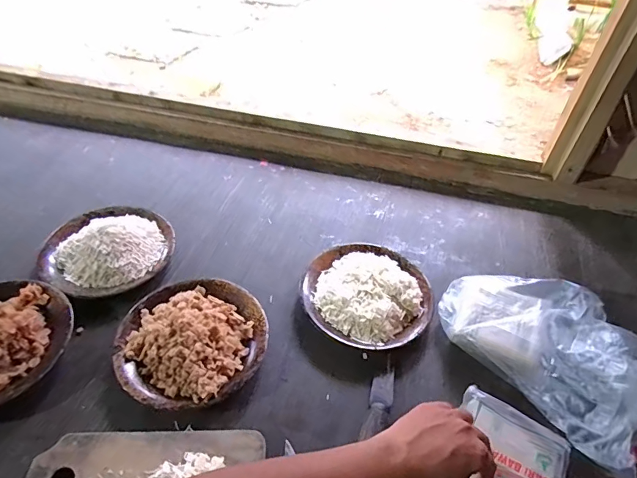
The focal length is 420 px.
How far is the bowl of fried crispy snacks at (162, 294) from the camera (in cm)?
54.3
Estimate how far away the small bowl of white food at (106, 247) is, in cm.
63.5
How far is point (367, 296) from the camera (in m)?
0.595
